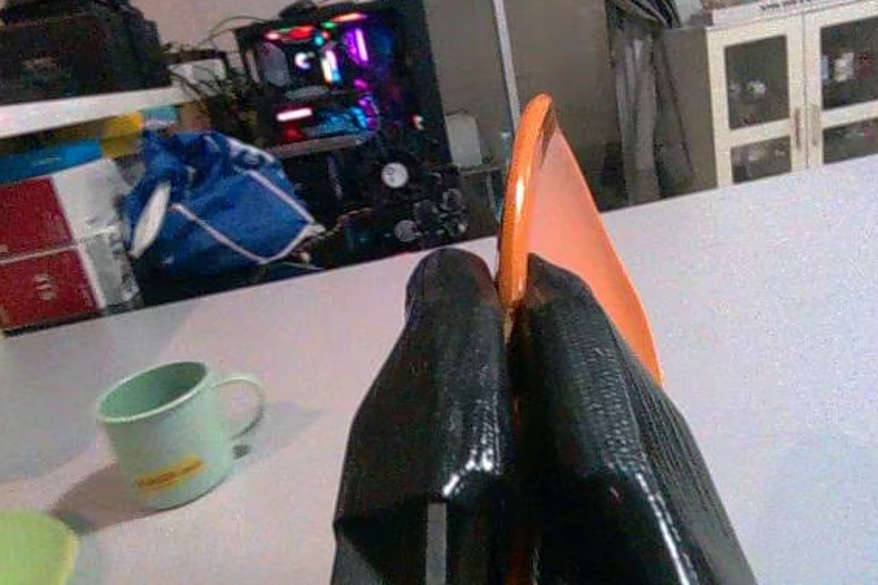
Query: Turn this picture through a full turn: is the mint green mug then on the left or right of it?
Result: left
Query: If a sorter got both items wrong, which would it have put in the 'large' bin: the mint green mug or the blue bag located at <214, 209>?
Result: the mint green mug
Query: With a single light equally far from each, which of the blue bag located at <214, 209> or the mint green mug would shade a tinier patch of the surface behind it?
Result: the mint green mug
Query: Assuming grippers parked at each side edge of the image and the closer one picks things up, will the left gripper pick up the mint green mug?
Result: yes
